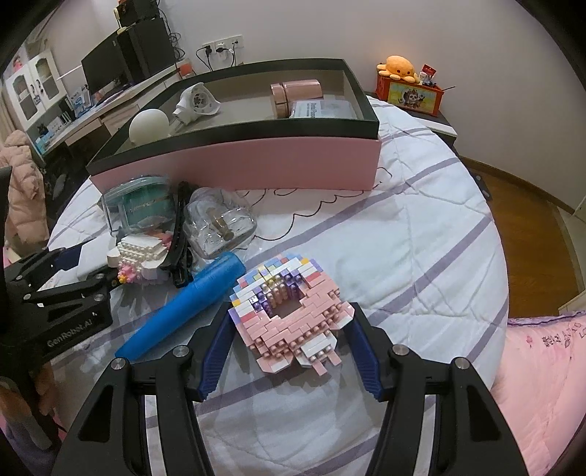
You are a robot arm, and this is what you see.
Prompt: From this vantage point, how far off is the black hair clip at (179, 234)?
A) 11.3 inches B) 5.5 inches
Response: B) 5.5 inches

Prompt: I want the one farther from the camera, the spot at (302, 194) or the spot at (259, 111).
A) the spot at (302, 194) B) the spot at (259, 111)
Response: B) the spot at (259, 111)

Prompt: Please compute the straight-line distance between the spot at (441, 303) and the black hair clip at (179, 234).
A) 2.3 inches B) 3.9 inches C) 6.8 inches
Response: C) 6.8 inches

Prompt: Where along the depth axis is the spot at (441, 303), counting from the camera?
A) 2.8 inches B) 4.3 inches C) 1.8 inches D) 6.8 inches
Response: B) 4.3 inches

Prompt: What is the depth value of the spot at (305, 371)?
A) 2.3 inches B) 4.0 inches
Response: B) 4.0 inches

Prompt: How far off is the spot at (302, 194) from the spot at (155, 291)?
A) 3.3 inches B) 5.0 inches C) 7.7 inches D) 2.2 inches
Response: B) 5.0 inches

